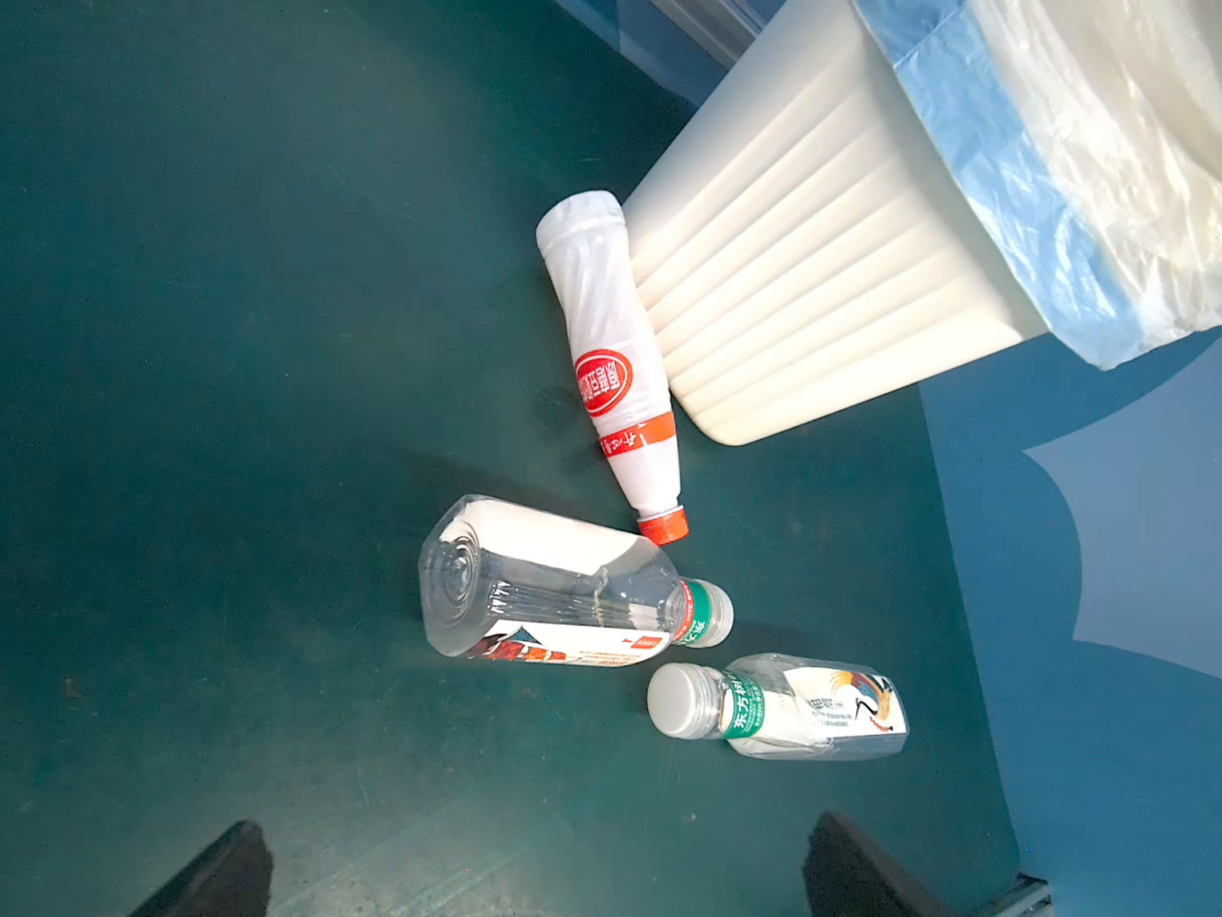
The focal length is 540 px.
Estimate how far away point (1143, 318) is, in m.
0.25
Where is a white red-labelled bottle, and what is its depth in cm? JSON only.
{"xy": [581, 232], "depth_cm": 31.4}
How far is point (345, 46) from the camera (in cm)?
31.7
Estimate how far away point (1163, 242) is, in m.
0.22
